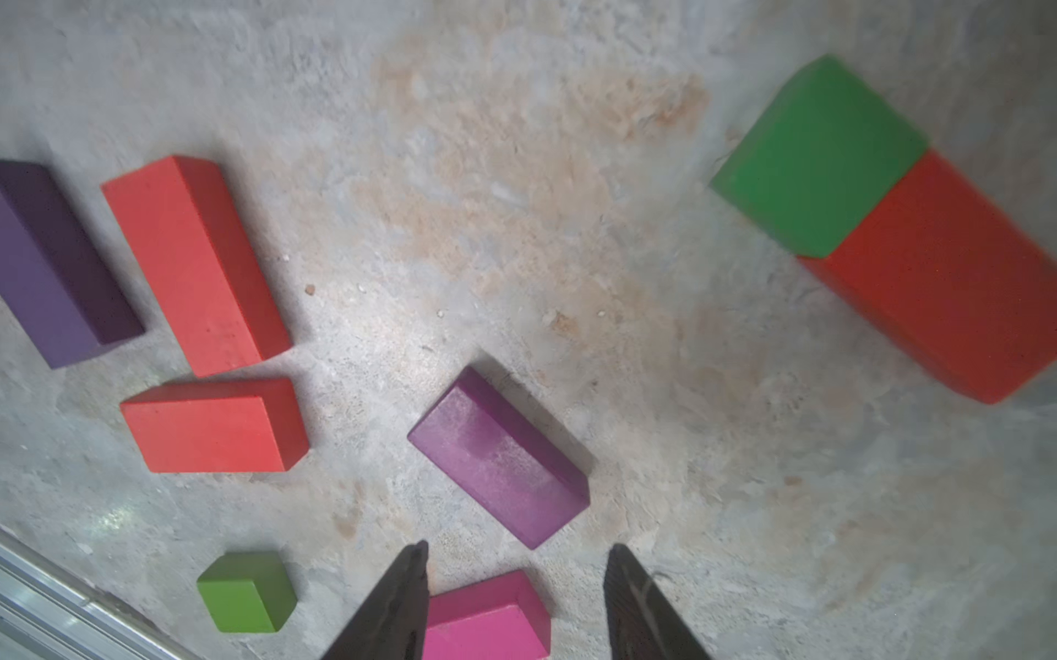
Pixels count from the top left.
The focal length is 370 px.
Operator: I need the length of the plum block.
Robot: 5.9 centimetres end to end.
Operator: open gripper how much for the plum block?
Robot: 3.2 centimetres wide.
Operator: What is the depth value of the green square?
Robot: I'd estimate 8.7 centimetres.
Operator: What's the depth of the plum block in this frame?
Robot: I'd estimate 12.5 centimetres.
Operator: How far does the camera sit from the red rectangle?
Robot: Roughly 9.1 centimetres from the viewpoint.
